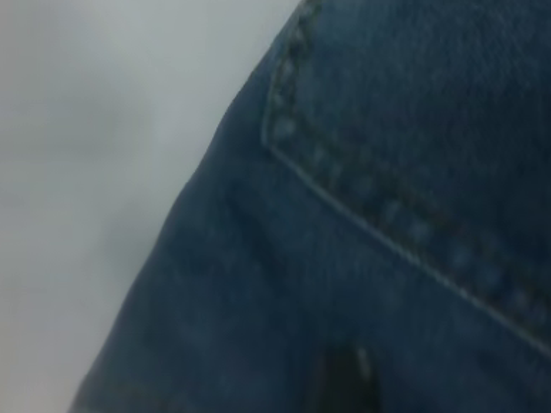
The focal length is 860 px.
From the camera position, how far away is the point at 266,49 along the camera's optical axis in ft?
0.709

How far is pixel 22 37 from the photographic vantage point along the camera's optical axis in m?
0.226

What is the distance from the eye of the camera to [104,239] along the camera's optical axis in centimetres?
22.6

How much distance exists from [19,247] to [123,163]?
0.036 metres

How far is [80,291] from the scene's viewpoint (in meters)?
0.228

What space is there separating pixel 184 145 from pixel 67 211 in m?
0.036

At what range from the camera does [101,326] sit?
0.227 meters

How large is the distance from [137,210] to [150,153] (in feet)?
0.050

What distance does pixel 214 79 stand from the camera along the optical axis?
0.728 feet

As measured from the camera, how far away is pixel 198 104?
22.3 centimetres

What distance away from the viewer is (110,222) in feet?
0.742

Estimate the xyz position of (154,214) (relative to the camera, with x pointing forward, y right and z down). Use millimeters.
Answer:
(224, -31, 2)

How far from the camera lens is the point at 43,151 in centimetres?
22.7

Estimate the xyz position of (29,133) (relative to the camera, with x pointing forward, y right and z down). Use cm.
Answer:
(22.6, -6.5, -1.9)

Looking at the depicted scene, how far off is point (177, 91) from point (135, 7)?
0.95 inches

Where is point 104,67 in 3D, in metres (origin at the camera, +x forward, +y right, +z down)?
(0.223, -0.044, -0.036)
